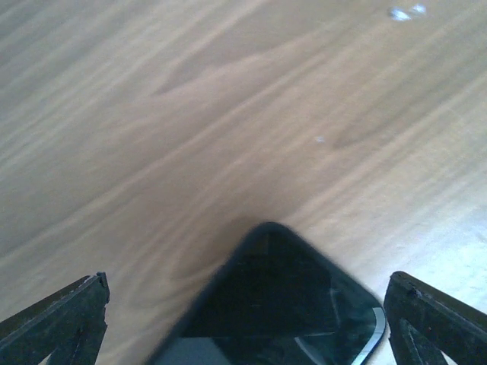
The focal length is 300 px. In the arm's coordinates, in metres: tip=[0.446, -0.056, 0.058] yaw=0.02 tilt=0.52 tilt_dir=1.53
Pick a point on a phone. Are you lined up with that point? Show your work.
Phone: pixel (279, 304)
Where the gripper would land: (241, 266)
Offset right in the image: about 0.018 m
Offset up in the image: about -0.018 m
Image right, in the arm's axes = (cos(yaw), sin(yaw)) = (cos(0.02), sin(0.02)) = (1.000, 0.020)
Image up, in the arm's axes = (-sin(yaw), cos(yaw)) = (-0.020, 1.000)
Move = offset right * image right + offset up * image up = 0.018 * (1.000, 0.020) + (-0.018) * (-0.020, 1.000) = (0.018, -0.018) m
Target = tip + move = (0.446, -0.056) + (0.018, -0.018) = (0.464, -0.074) m
Length of the move = sqrt(0.018^2 + (-0.018)^2) = 0.025 m
Lined up (within 0.02 m)? 0.025 >= 0.02, so no
